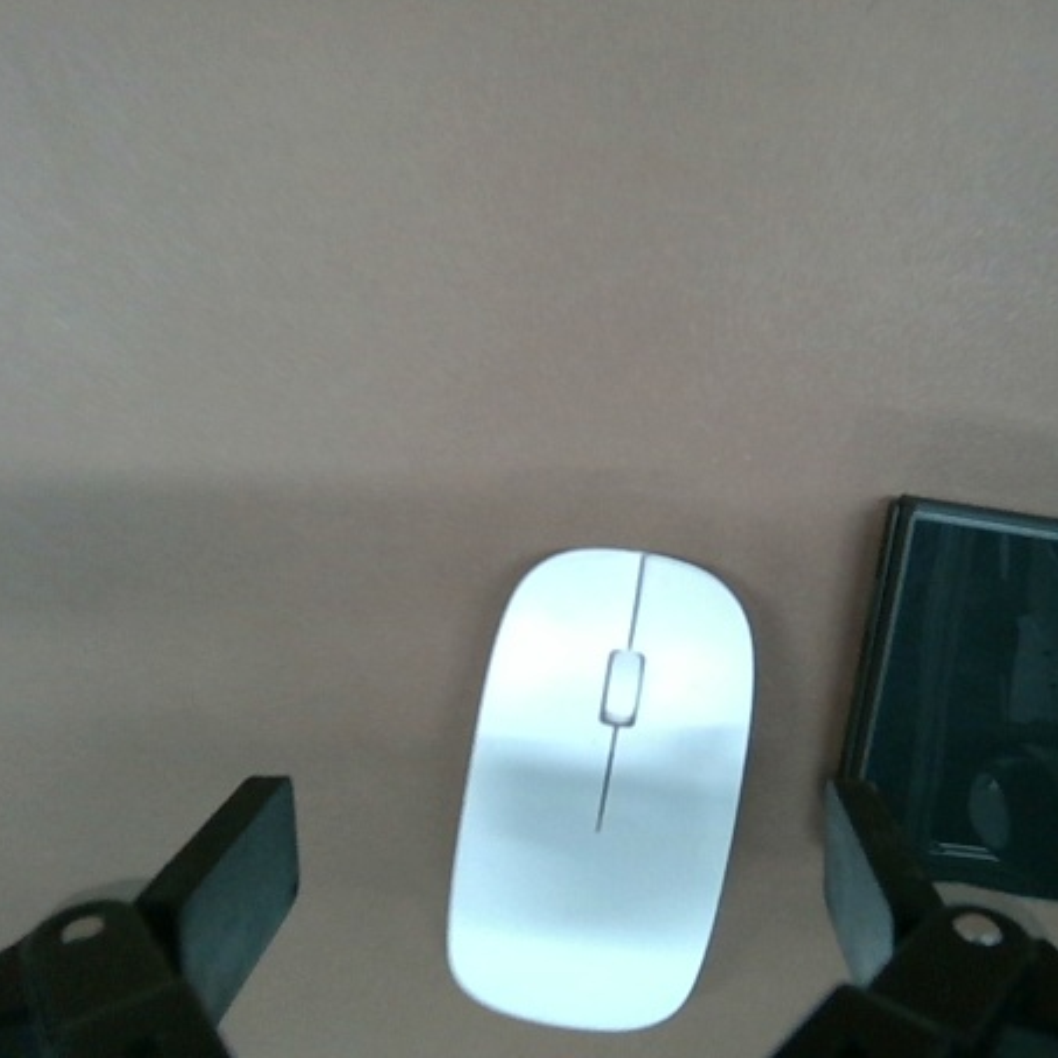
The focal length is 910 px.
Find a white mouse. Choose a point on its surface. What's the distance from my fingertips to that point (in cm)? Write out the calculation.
Where the fingertips would meet: pixel (562, 849), depth: about 16.4 cm
White mouse: pixel (615, 720), depth: about 18.2 cm
Forward = object depth - fingertip depth = 18.2 - 16.4 = 1.8 cm
Right of the fingertips: about 1.0 cm
Down from the fingertips: about -2.0 cm
Straight-line distance = sqrt(forward^2 + right^2 + down^2) = sqrt(1.8^2 + 1.0^2 + (-2.0)^2) = 2.9 cm
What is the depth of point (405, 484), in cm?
20.0
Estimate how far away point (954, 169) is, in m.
0.19
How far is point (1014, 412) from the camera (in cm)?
19.7
